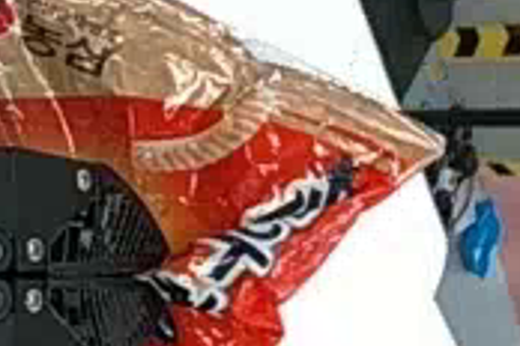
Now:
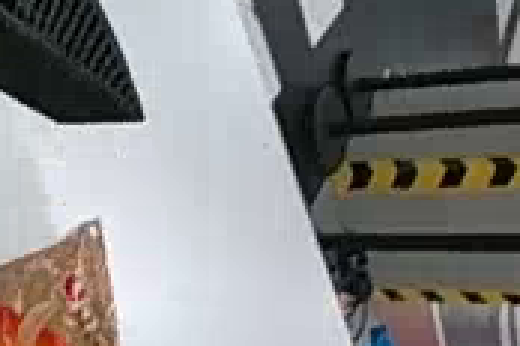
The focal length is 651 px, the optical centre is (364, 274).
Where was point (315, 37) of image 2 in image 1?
out of view
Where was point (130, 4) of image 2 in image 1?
out of view
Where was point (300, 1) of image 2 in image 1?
out of view
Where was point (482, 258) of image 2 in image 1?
out of view
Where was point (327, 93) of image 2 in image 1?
out of view
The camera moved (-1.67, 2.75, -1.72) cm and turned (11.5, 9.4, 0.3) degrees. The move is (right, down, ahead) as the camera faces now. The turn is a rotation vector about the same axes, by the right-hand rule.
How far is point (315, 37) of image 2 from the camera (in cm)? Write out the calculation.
Same point in image 1: out of view, so can't triangulate
Depth by eye ≈ 246.7 cm
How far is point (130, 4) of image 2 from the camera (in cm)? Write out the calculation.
Same point in image 1: out of view, so can't triangulate
Depth by eye ≈ 42.7 cm
